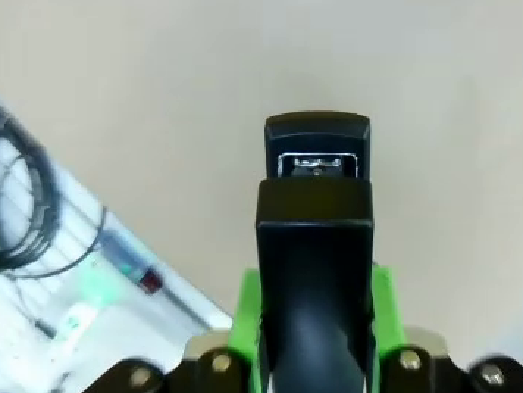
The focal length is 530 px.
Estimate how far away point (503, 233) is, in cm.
43.9
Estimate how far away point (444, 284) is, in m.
0.45
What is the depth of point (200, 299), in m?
0.60
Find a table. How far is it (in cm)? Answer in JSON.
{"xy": [428, 21], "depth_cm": 40.3}
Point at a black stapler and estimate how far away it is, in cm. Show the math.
Location: (313, 258)
Edge pixels: (261, 283), (371, 281)
Span in the image = √((371 − 261)² + (283 − 281)²) = 110 px
Actual span ≈ 2.5 cm
Distance = focal length × actual span ÷ span in the image = 530 × 2.5 ÷ 110 = 12.0 cm
